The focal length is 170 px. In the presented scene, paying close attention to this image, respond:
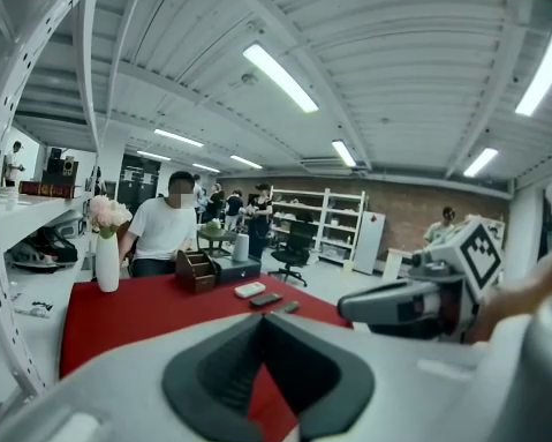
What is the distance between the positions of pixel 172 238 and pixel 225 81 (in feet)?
7.826

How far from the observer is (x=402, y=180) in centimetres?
403.2

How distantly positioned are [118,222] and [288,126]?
362.2cm

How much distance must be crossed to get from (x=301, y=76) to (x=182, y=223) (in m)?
2.271

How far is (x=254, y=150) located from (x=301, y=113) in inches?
93.87

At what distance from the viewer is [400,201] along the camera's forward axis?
13.743 ft

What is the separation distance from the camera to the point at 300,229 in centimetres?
305.9

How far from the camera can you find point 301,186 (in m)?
5.561

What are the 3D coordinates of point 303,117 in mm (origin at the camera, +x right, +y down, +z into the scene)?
(530, -1888, 2937)

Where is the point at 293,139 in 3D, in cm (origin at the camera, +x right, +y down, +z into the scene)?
(42.6, -191.1, 389.2)

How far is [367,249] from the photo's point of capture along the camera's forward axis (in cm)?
405.6

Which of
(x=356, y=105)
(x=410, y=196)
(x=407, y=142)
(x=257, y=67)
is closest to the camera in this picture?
(x=257, y=67)

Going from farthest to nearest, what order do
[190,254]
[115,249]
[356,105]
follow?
[356,105] > [190,254] > [115,249]

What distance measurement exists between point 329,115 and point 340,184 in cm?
256.8

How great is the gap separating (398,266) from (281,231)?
319.9 centimetres

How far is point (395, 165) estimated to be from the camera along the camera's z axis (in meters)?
4.072

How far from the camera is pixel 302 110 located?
8.941 ft

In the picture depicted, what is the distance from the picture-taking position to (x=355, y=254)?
13.692 ft

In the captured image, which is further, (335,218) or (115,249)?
(335,218)

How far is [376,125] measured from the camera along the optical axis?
2684mm

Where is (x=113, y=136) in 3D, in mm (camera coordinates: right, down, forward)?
(-4363, -2399, 3344)

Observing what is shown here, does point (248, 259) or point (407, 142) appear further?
point (407, 142)
